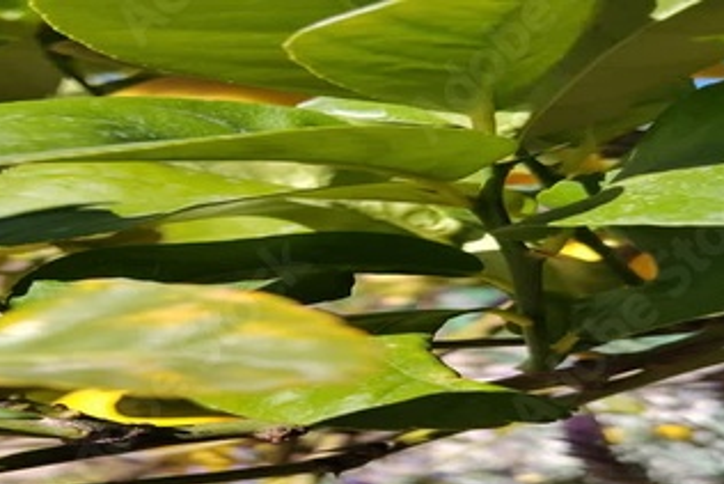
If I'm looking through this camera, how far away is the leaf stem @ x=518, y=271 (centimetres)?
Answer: It's 51.5 cm away.
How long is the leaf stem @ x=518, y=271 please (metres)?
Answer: Around 0.044 m long.
